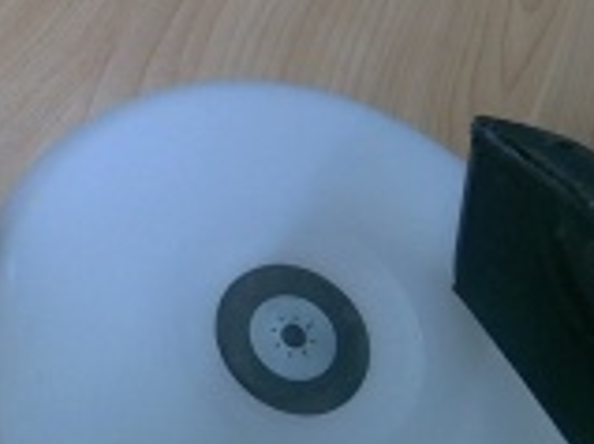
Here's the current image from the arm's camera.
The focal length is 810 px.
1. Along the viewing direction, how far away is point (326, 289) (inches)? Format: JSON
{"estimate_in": 4.4}
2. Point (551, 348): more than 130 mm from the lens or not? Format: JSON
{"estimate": false}
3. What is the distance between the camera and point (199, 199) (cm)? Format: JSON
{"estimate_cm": 11.1}
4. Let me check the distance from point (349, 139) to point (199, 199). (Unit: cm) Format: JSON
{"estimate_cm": 2.6}
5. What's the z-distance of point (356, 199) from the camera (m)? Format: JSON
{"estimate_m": 0.119}
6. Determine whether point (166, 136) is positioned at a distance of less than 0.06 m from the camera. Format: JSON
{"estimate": false}
